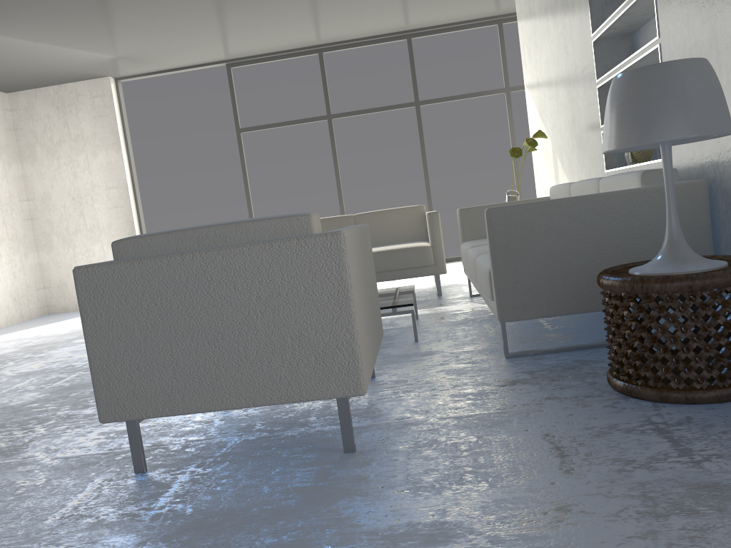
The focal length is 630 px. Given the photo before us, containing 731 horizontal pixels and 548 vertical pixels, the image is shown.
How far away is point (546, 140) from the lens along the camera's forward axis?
16.6 ft

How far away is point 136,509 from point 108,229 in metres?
6.09

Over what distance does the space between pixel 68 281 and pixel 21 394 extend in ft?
14.7

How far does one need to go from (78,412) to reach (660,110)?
2.35m

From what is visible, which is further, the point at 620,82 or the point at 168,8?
the point at 168,8

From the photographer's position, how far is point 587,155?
3.93m

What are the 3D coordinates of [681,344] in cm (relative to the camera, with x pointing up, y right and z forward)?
(-19, 85, 171)

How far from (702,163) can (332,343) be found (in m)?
1.65

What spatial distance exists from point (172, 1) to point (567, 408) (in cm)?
456

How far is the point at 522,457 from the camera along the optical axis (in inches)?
60.0

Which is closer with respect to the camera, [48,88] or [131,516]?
[131,516]

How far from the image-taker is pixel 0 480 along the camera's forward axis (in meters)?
1.86

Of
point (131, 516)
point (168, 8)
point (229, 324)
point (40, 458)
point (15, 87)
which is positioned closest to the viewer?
point (131, 516)

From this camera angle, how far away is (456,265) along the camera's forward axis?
6472mm

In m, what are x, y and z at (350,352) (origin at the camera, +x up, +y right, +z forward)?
(-0.20, -0.04, 1.66)

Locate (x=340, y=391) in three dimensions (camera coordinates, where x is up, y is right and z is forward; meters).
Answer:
(-0.31, -0.06, 1.67)

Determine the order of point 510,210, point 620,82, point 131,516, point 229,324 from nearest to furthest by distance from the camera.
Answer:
1. point 131,516
2. point 229,324
3. point 620,82
4. point 510,210

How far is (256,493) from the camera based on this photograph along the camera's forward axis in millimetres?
1522

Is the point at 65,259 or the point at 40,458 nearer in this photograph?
the point at 40,458

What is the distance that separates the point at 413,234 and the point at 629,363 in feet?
10.6

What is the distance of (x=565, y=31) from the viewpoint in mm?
4089

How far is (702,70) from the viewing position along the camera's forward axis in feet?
5.59

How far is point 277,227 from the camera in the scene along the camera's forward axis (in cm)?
171
